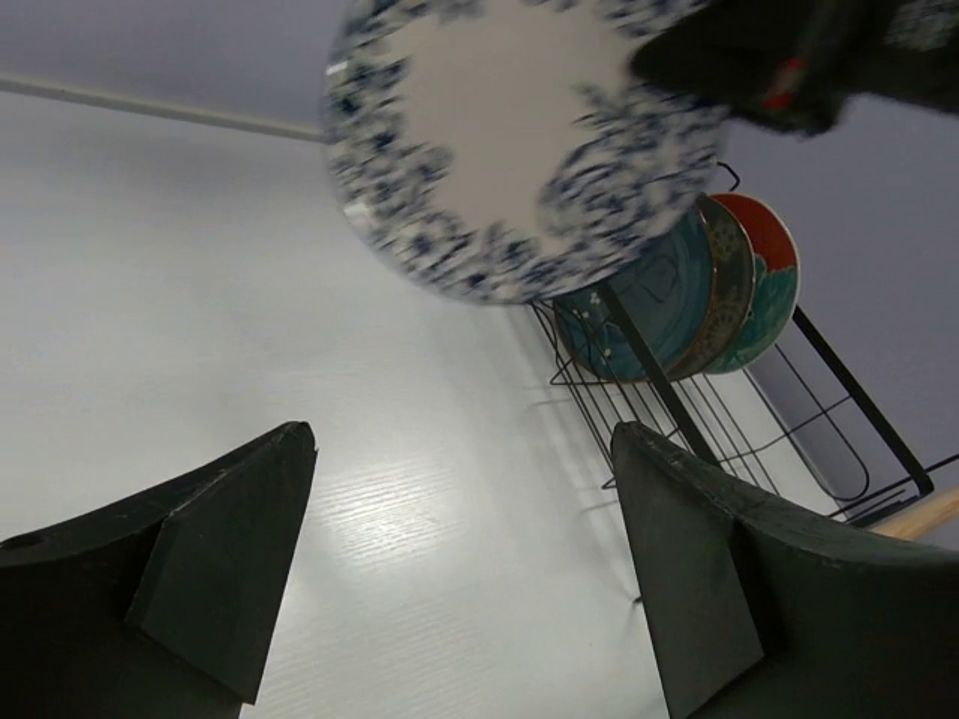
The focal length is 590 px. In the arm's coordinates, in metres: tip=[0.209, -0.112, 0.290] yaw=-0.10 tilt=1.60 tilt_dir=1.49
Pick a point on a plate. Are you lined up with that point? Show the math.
Plate: at (507, 168)
Going straight down, the gripper lands at: (257, 676)
Error right in the picture ≈ 0.037 m
Error up in the picture ≈ 0.203 m
Picture right, in the arm's axes = (cos(yaw), sin(yaw)) = (cos(-0.10), sin(-0.10)) = (0.995, -0.100)
Picture up, in the arm's axes = (-sin(yaw), cos(yaw)) = (0.100, 0.995)
Move = error right * picture right + error up * picture up = 0.037 * (0.995, -0.100) + 0.203 * (0.100, 0.995) = (0.057, 0.198) m
Target = tip + move = (0.209, -0.112) + (0.057, 0.198) = (0.266, 0.086) m
Distance to move = sqrt(0.057^2 + 0.198^2) = 0.206 m
Lined up (within 0.02 m)? 0.206 >= 0.02, so no
